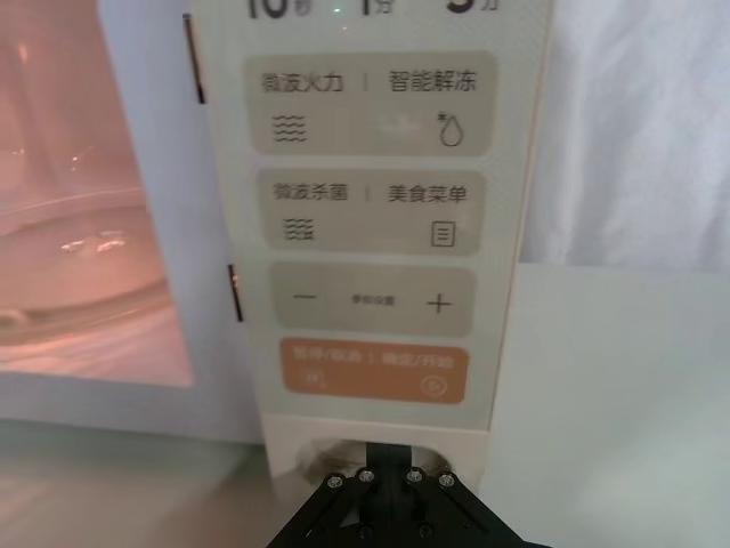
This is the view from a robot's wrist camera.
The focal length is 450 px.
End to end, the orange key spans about 5.9 cm.
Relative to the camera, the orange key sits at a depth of 14.3 cm.
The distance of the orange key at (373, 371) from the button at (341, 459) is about 4.6 cm.
